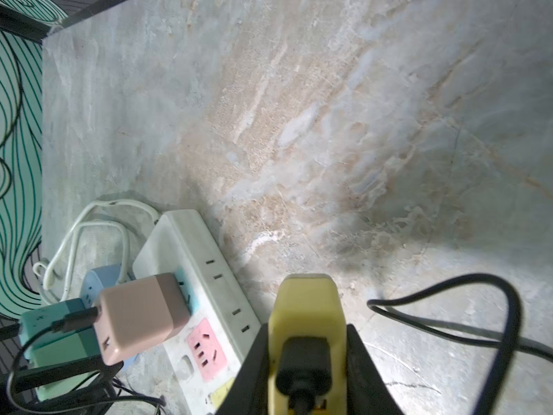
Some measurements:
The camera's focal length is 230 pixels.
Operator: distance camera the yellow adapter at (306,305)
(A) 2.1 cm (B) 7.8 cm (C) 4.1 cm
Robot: B
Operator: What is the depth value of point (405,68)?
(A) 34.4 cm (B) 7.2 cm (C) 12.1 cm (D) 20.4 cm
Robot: C
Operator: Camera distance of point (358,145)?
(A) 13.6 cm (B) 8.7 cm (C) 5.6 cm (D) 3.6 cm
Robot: A
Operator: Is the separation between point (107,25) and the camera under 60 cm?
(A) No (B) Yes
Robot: B
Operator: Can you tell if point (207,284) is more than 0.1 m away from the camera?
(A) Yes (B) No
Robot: A
